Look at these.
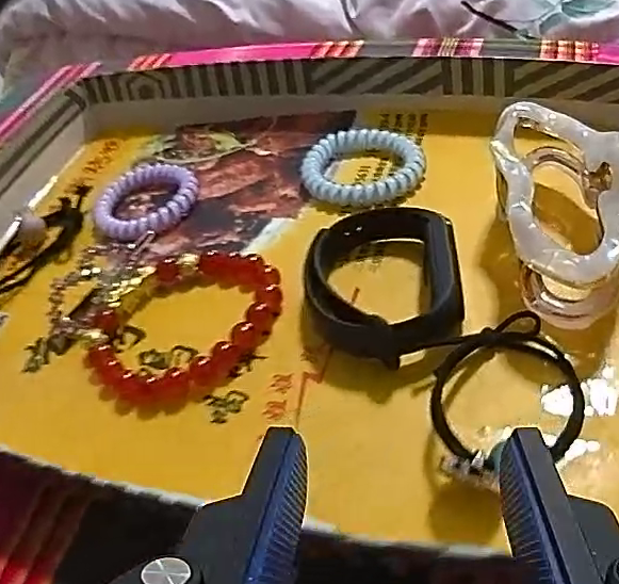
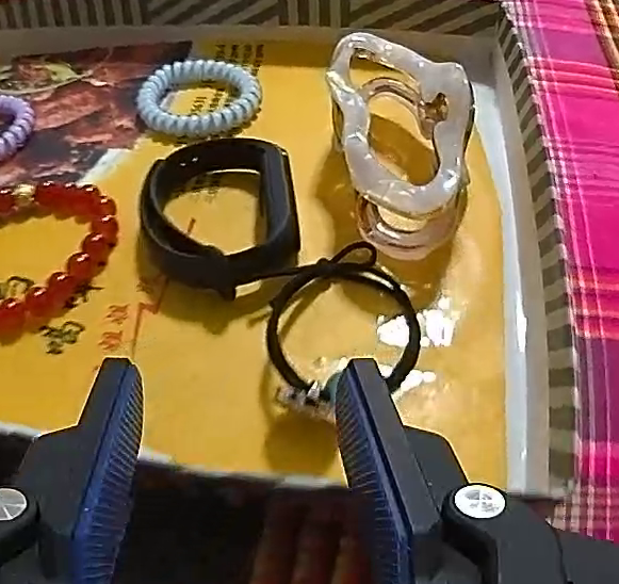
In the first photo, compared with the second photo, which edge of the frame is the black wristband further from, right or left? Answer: Left
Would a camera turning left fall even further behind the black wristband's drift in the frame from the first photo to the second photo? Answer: No
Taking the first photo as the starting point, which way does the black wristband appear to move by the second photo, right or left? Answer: Left
